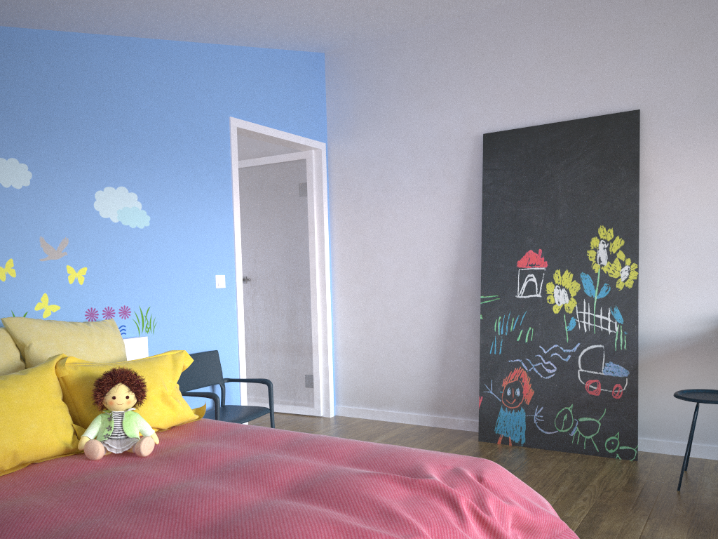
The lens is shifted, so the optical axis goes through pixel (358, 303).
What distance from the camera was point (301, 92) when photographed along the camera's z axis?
4563 mm

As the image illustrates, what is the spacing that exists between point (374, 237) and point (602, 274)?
66.3 inches

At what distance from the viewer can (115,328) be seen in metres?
3.01

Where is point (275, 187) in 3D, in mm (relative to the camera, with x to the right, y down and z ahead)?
(-664, -926, 4965)

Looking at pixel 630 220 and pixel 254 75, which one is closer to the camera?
pixel 630 220

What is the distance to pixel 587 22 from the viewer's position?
3759 mm

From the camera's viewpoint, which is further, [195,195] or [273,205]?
[273,205]

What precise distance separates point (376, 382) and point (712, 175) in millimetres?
2574

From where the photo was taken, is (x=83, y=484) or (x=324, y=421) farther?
(x=324, y=421)

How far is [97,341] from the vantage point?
278cm

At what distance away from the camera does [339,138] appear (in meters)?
4.77

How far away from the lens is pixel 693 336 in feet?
11.6

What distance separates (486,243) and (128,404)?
255 cm

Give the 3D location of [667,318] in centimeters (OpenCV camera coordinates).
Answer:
(179, 8, 361)

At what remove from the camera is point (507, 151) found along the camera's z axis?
4.02 metres

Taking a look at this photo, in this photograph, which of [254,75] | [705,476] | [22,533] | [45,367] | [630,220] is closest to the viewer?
[22,533]

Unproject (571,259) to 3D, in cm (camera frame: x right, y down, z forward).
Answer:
(129, -27, 377)

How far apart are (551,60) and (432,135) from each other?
2.96 feet

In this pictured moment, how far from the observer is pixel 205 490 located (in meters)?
1.84

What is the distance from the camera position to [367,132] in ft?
15.2

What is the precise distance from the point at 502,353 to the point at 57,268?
261cm

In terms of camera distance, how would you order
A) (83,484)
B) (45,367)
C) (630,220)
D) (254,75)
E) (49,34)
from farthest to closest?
(254,75), (630,220), (49,34), (45,367), (83,484)

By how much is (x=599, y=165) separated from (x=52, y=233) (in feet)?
9.94
